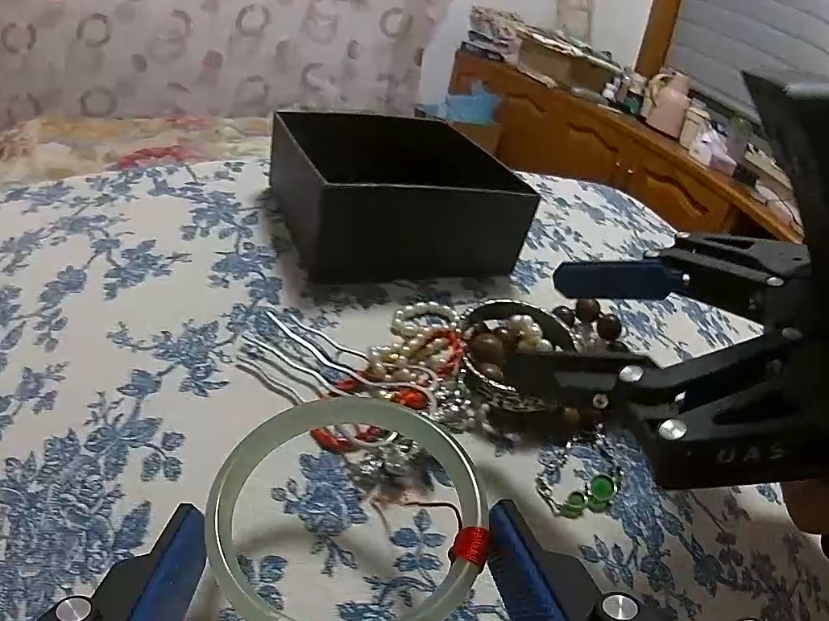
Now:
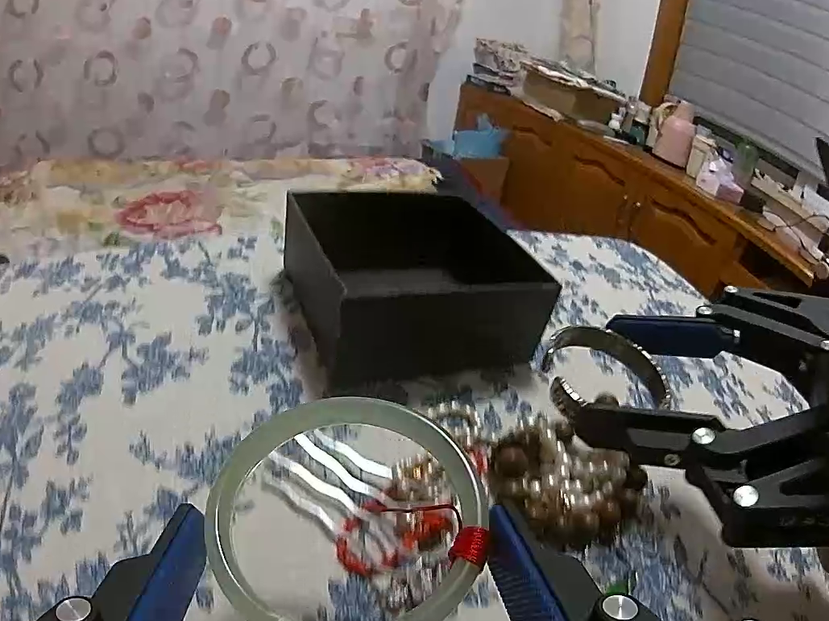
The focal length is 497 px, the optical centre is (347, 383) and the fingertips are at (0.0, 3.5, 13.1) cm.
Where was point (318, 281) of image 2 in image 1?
[301, 184]
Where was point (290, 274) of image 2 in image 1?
[274, 190]
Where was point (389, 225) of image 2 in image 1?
[373, 141]
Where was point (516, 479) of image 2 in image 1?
[491, 364]
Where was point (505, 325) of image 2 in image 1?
[484, 231]
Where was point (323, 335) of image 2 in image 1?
[304, 238]
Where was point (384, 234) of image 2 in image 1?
[368, 154]
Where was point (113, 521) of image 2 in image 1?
[86, 400]
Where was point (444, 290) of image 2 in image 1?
[423, 186]
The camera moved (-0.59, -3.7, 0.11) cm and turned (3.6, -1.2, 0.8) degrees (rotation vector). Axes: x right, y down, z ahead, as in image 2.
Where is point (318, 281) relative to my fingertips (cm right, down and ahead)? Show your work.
Same point in image 1: (301, 184)
Lens distortion: too large to triangulate
Depth by eye ≈ 25.0 cm
Right of the camera = (x − centre x) × depth / focal length = (318 − 347) × 25.0 / 497 = -1.5 cm
Down from the camera = (y − centre y) × depth / focal length = (281 − 383) × 25.0 / 497 = -5.1 cm
From the fingertips = (right, down, depth) − fingertips = (-1.5, -5.1, 25.0) − (0.0, 3.5, 13.1) = (-1.5, -8.6, 11.9) cm
If I closed now, would that point be between the fingertips? no
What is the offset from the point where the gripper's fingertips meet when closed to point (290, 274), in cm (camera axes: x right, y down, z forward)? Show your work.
Same point in image 1: (274, 190)
Lens distortion: too large to triangulate
Depth by eye ≈ 31.5 cm
Right of the camera ≈ -3.7 cm
Down from the camera ≈ -7.1 cm
From the fingertips = (right, down, depth) − fingertips = (-3.7, -7.1, 31.5) − (0.0, 3.5, 13.1) = (-3.7, -10.6, 18.4) cm
If I closed now, would that point be between the fingertips? no
